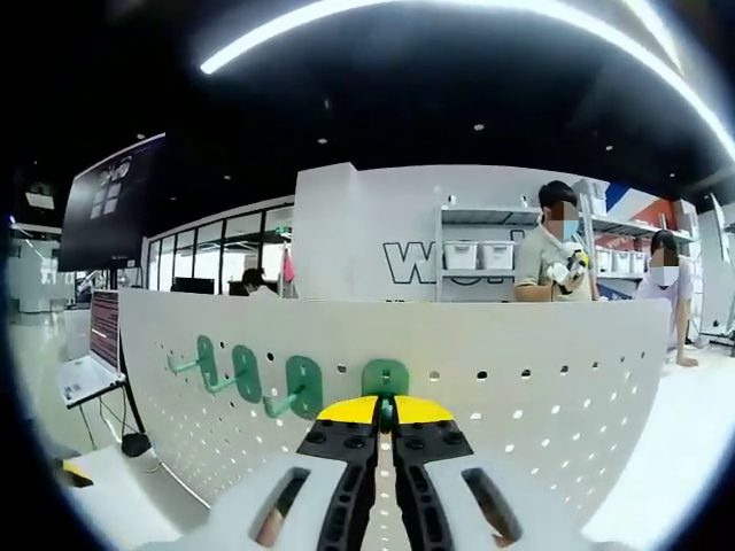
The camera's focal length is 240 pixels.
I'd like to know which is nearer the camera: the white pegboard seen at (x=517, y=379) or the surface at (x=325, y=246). white pegboard seen at (x=517, y=379)
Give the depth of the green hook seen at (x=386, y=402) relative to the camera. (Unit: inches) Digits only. 4.4
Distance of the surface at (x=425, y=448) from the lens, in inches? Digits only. 2.6
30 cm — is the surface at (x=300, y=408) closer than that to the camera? Yes
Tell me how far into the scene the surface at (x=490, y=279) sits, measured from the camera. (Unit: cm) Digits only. 232.7
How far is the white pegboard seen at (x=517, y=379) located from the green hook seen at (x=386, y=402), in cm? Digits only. 7.1
